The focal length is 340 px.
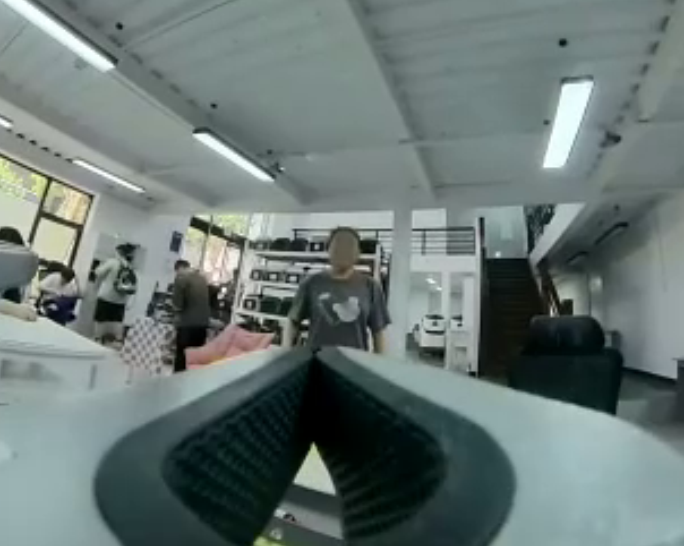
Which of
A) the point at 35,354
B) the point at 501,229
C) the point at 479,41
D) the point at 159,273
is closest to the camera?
the point at 35,354

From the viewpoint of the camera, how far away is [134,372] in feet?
10.66

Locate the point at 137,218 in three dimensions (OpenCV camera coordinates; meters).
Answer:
(-3.439, -0.777, 5.147)

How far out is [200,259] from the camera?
5.13m

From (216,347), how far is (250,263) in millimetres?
1606

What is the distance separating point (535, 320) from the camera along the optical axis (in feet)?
4.89

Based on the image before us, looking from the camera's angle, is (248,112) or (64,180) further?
(64,180)

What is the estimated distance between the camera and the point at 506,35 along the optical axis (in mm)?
1672

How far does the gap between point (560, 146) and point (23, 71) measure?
16.206ft

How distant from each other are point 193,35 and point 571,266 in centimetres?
727.9

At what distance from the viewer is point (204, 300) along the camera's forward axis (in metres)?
3.17

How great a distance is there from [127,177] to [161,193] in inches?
23.27

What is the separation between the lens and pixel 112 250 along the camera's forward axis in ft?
16.05

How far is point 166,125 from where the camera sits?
10.428 ft

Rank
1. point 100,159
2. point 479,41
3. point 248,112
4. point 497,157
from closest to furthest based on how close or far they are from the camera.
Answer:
point 479,41
point 248,112
point 497,157
point 100,159

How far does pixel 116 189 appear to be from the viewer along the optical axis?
191.34 inches

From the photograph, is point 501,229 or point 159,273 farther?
point 501,229

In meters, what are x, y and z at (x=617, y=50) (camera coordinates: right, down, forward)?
(1.886, -1.331, 1.613)

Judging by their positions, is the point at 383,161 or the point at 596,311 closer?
the point at 383,161

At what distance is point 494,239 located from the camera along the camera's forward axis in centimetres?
682.3

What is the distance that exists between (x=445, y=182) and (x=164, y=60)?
11.086 feet

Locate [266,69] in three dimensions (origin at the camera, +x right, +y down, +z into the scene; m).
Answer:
(-0.572, -1.513, 2.210)

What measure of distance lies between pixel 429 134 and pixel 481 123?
500 millimetres
